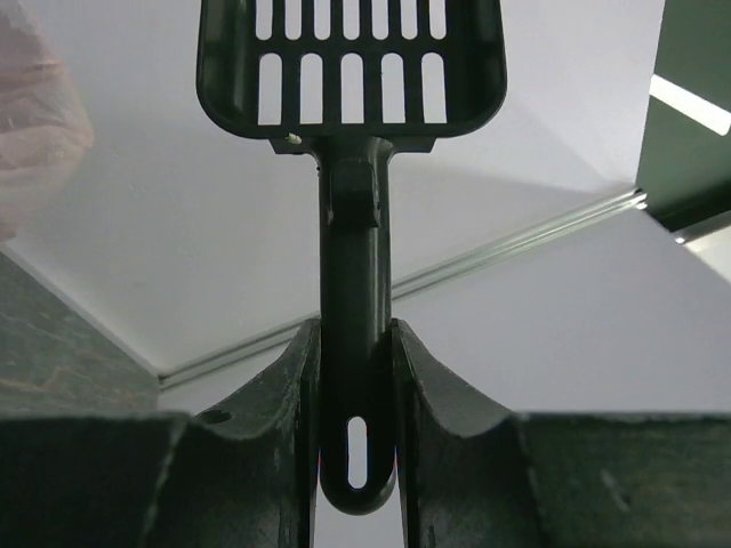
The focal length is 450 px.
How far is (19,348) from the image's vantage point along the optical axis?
1.749 ft

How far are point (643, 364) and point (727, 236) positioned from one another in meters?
0.652

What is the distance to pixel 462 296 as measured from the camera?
79.5 centimetres

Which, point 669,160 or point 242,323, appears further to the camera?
point 669,160

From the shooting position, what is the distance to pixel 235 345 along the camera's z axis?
0.833 meters

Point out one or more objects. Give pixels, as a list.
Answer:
- dark slotted scoop (352,67)

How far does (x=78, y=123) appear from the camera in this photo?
12.00 inches

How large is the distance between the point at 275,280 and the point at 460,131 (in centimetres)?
64.7

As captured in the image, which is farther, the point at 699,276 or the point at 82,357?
the point at 699,276

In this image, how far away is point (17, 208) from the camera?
0.848 feet

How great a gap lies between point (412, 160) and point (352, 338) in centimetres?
57.2

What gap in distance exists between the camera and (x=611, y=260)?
2.544ft

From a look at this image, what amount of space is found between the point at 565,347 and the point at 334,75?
2.183ft

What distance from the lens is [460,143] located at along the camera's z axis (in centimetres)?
66.4

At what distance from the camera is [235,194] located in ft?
2.078

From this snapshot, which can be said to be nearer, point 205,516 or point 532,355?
point 205,516

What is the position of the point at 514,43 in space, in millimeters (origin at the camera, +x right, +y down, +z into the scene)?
(198, -303, 581)

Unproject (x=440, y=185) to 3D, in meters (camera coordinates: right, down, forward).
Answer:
(0.122, -0.141, 0.707)
